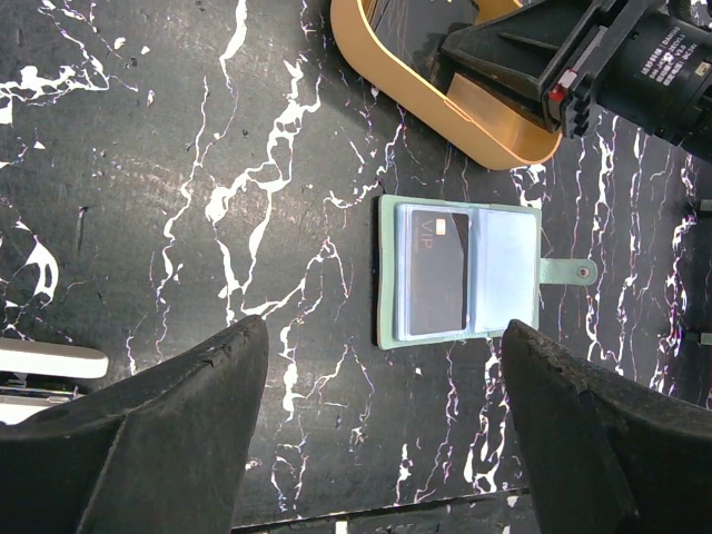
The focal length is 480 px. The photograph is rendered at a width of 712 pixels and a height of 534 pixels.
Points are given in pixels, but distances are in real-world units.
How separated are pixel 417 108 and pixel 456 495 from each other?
29.0cm

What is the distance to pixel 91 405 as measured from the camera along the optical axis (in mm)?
83

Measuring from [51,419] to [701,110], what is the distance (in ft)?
0.97

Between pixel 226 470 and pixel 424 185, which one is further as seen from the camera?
pixel 424 185

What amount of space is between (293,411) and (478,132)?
215 mm

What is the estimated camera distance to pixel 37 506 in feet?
0.19

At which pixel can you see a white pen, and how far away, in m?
(6, 361), 0.207 m

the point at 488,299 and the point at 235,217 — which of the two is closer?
the point at 235,217

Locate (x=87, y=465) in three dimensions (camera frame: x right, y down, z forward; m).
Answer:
(-0.034, 0.025, 0.063)

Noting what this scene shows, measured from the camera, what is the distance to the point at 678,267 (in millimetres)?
522

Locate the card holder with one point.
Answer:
[455, 273]

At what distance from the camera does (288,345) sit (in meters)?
0.30

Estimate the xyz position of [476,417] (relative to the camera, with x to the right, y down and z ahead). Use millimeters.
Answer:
(96, 120, 375)

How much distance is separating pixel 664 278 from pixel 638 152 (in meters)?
0.14

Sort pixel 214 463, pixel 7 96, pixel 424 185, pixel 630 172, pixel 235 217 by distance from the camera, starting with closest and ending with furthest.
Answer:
pixel 214 463 < pixel 7 96 < pixel 235 217 < pixel 424 185 < pixel 630 172

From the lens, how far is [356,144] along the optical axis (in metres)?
0.32

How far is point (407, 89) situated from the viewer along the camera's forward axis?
0.30 m

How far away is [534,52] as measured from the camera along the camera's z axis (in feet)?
0.92

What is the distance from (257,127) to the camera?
28.6cm
